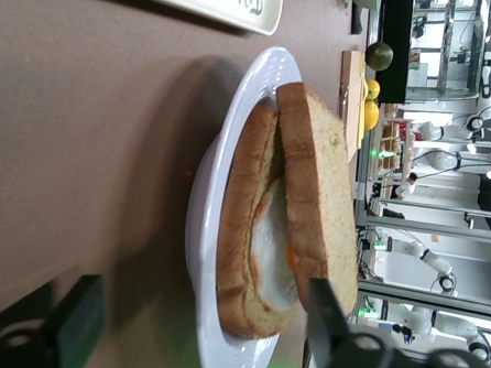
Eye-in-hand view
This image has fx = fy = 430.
The slice at x=318, y=182 is positioned to the gripper's right.
The side offset from the fingertips to the plate at x=235, y=361 works out to 0.012 metres to the right.
For the jaws to point directly at the slice at x=318, y=182, the camera frame direction is up.
The axial distance from the jaws to the plate at x=235, y=361 is 0.075 metres.
